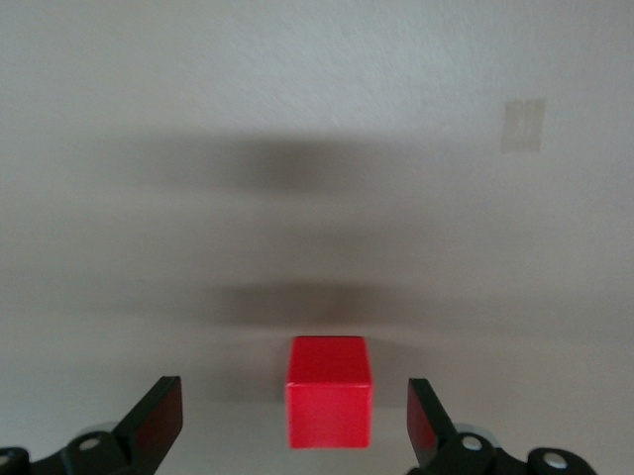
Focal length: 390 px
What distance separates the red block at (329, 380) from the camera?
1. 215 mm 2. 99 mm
1. 215 mm
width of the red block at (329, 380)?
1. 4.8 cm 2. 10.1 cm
1. 4.8 cm
